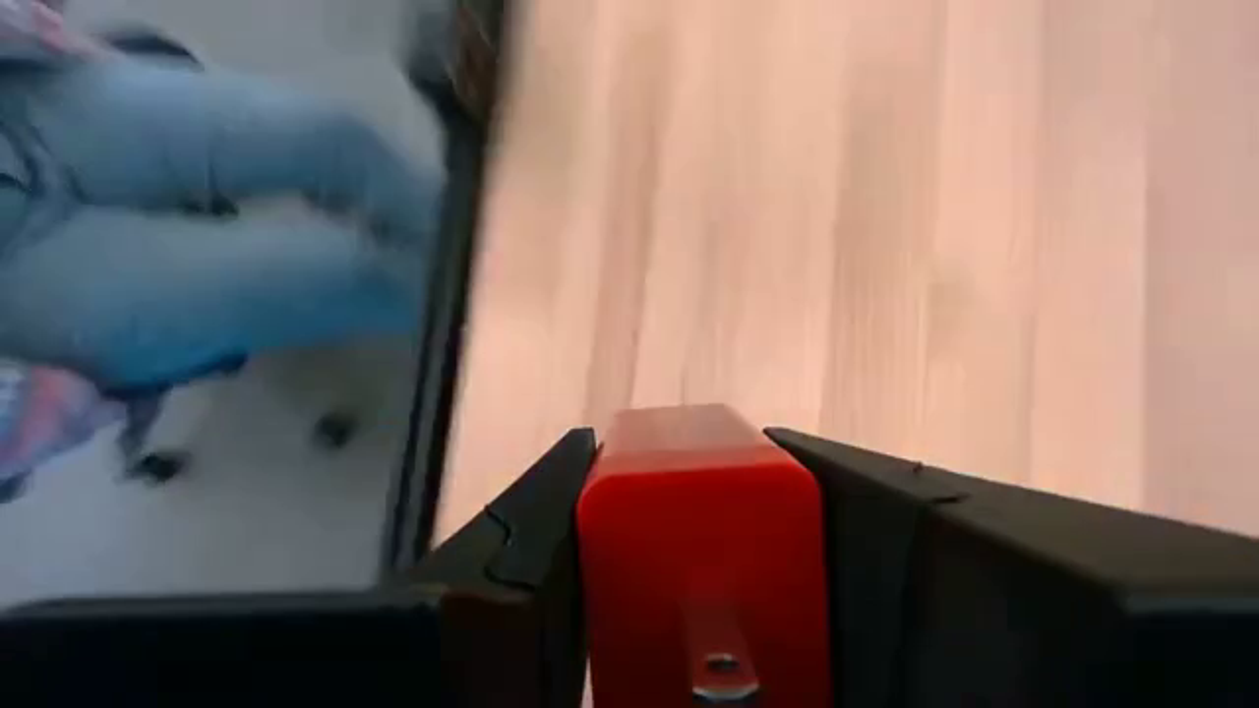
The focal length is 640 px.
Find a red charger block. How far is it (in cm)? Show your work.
Pixel: (701, 500)
Edge pixels: (581, 566), (823, 553)
Span in pixels = sqrt((823 - 581)**2 + (566 - 553)**2) = 242 px
True span ~ 2.9 cm
Distance from the camera = focal length * true span / span in pixels = 640 * 2.9 / 242 = 7.7 cm
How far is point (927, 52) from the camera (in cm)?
33.9
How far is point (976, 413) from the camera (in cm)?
30.4
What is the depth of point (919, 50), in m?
0.34
